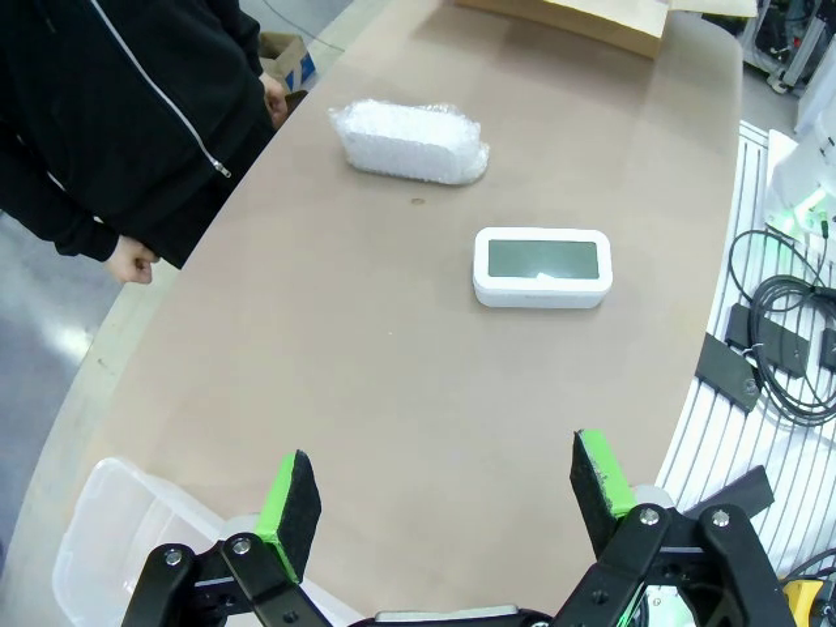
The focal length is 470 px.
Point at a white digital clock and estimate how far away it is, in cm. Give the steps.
Location: (527, 267)
Endpoints: (473, 267), (610, 267)
Apparent span = 610 - 473 = 137 px
True span ≈ 13.6 cm
Distance = focal length · true span / apparent span = 470 · 13.6 / 137 = 46.7 cm
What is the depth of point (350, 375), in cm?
48.0
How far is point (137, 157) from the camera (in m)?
0.534
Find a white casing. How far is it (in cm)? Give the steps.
Location: (544, 293)
Endpoints: (473, 267), (610, 267)
Apparent span = 610 - 473 = 137 px
True span ≈ 13.6 cm
Distance = focal length · true span / apparent span = 470 · 13.6 / 137 = 46.7 cm
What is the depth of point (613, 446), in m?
0.423
